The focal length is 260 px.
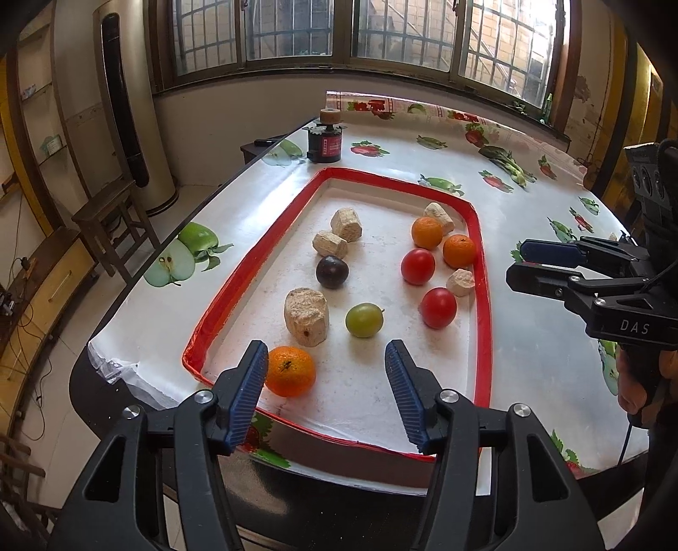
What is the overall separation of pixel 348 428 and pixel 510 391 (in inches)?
5.52

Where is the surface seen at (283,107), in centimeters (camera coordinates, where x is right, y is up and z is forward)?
(-25.0, 100.5, 129.3)

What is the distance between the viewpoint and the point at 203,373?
171 millimetres

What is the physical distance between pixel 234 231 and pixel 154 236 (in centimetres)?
143.3

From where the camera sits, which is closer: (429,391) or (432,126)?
(429,391)

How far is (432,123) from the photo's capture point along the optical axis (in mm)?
559

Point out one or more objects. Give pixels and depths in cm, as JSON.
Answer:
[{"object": "green fruit", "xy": [364, 320], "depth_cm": 18.3}, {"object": "red-rimmed tray", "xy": [481, 271], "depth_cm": 21.7}]

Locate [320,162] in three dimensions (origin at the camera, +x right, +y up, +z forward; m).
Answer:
(-0.009, 0.196, 0.411)

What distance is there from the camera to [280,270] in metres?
0.244

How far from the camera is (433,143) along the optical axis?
0.534 metres

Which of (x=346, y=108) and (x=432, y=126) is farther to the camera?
(x=432, y=126)

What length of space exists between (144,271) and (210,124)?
5.636 feet

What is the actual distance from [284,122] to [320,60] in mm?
454

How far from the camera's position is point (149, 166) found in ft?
4.604

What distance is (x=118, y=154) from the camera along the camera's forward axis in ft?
4.019

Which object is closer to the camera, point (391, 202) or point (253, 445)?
point (253, 445)

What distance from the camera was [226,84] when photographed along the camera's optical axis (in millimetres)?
1212

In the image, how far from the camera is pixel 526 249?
163mm
